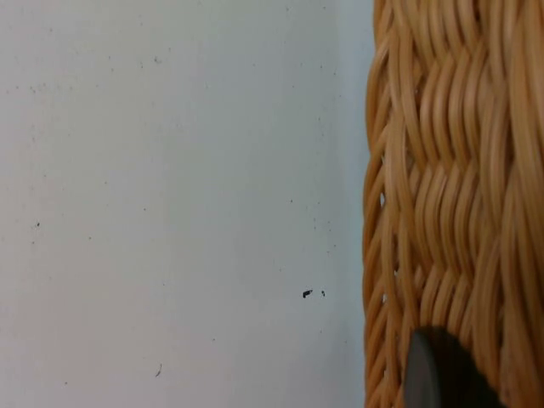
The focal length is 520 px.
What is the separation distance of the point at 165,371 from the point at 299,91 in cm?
16.4

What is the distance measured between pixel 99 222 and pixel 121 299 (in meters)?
0.036

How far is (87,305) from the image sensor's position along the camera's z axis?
8.84 inches

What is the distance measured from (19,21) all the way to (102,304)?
12.0 centimetres

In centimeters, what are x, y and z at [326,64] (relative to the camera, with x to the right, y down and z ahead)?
(3.0, -8.8, 30.7)

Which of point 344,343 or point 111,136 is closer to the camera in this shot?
point 111,136

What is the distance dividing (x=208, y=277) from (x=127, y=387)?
0.062m

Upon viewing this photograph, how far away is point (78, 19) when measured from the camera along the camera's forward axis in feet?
0.728

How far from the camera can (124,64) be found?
234 mm

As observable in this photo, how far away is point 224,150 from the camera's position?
265mm

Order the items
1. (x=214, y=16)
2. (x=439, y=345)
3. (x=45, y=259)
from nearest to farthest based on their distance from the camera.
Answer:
(x=439, y=345) → (x=45, y=259) → (x=214, y=16)

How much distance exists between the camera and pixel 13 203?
0.207 metres

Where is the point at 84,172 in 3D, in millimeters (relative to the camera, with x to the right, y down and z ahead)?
(-81, -18, 224)

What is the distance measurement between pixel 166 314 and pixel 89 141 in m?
0.086

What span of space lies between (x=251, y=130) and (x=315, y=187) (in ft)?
0.173

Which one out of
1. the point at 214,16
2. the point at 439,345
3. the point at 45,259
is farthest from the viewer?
the point at 214,16

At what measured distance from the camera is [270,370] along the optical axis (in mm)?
282

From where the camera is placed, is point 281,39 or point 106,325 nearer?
point 106,325

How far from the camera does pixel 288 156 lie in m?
0.288

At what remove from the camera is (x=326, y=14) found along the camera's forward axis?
1.009 ft

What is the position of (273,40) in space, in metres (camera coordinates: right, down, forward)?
(-0.001, -0.094, 0.283)

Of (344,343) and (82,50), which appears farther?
(344,343)

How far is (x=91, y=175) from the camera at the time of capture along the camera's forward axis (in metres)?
0.225
